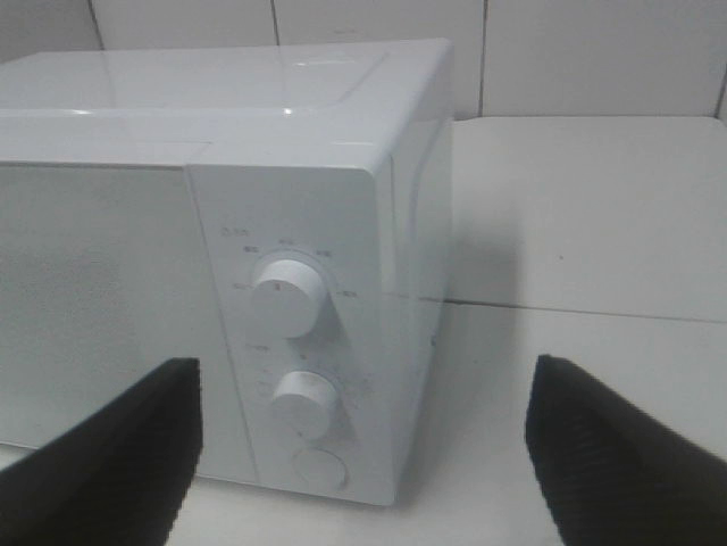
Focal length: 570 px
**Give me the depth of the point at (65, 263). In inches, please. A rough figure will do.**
approx. 13 inches

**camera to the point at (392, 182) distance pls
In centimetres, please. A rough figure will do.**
approx. 29 centimetres

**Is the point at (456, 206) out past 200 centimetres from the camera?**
no

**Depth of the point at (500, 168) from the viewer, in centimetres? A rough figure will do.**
approx. 87 centimetres

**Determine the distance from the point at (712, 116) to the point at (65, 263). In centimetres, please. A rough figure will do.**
approx. 104 centimetres

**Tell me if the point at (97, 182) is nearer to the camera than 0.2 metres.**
no

